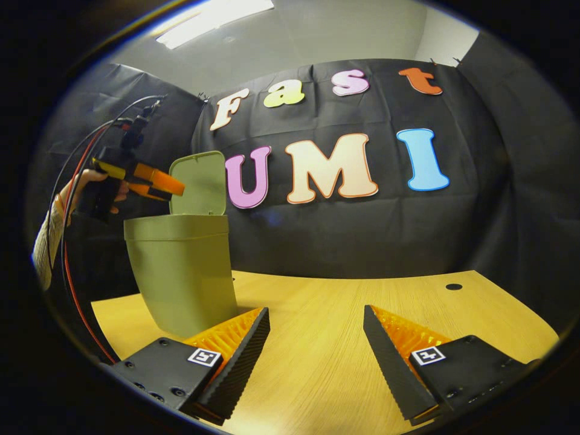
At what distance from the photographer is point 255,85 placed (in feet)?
3.381

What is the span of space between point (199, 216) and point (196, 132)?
1263 millimetres

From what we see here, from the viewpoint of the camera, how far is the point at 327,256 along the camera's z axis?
2.530 ft

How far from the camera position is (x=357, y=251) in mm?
715

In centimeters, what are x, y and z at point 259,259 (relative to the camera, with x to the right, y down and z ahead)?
(-15.4, 23.3, 92.5)

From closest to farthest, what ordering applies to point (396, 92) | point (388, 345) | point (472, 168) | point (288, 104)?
point (388, 345) → point (472, 168) → point (396, 92) → point (288, 104)

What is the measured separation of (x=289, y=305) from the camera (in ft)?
1.683

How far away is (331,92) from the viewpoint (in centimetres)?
79.5

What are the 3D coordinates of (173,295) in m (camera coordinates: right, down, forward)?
(-0.236, 0.165, 0.295)

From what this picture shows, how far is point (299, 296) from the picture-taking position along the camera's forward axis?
1.901 ft

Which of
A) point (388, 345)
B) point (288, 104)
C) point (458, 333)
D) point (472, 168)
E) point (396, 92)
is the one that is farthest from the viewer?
point (288, 104)

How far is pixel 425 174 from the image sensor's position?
596 mm

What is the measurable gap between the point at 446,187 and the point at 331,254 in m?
0.568

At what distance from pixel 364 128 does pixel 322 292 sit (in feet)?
2.522

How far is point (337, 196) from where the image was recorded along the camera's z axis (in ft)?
2.478

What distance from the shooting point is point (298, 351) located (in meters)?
0.282

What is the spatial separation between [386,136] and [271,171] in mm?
554

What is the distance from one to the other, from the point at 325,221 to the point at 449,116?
2.683 feet

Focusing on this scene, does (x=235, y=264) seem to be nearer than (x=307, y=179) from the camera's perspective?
No

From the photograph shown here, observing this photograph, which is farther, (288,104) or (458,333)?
(288,104)

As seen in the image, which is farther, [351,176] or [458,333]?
[351,176]

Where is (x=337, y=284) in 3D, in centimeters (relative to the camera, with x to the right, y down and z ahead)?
(17.0, 28.4, 65.8)

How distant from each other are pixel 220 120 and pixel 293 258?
3.687 feet
